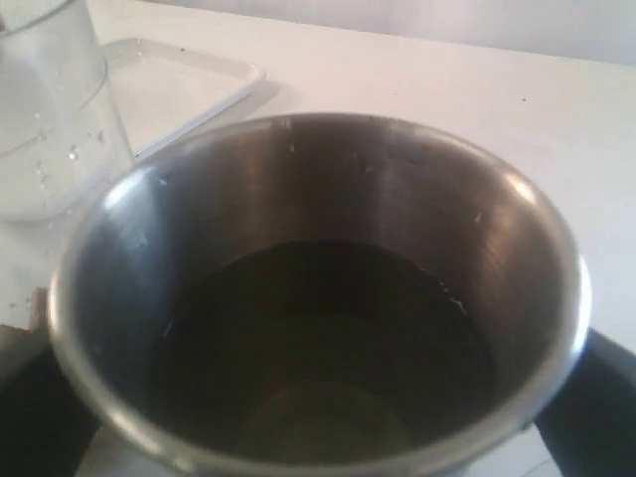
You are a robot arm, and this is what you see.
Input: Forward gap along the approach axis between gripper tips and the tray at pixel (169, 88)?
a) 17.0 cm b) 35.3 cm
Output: b) 35.3 cm
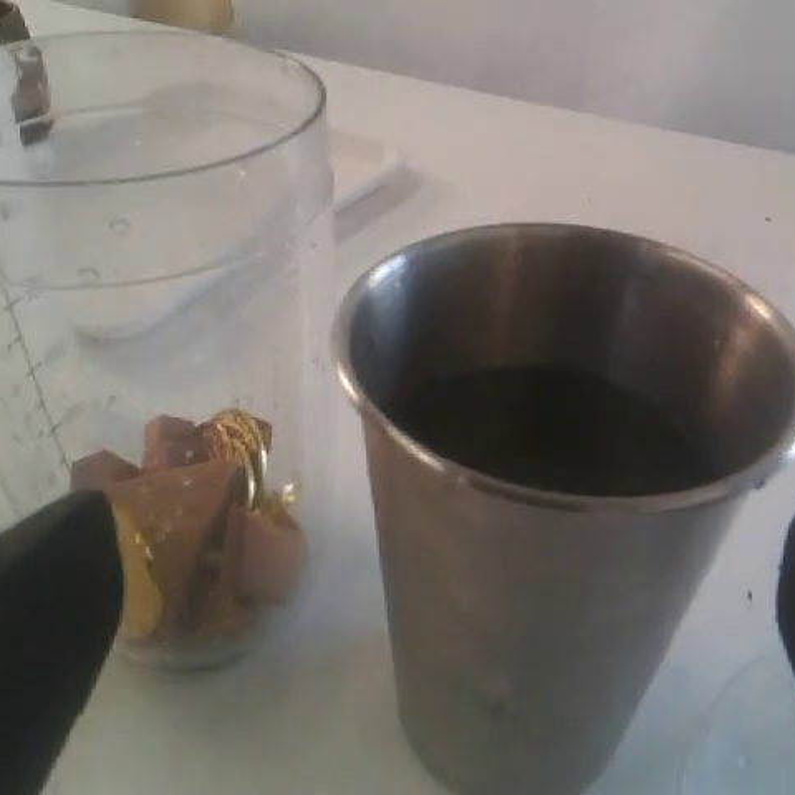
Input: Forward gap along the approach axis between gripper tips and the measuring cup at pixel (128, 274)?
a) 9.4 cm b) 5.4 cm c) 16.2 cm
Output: b) 5.4 cm
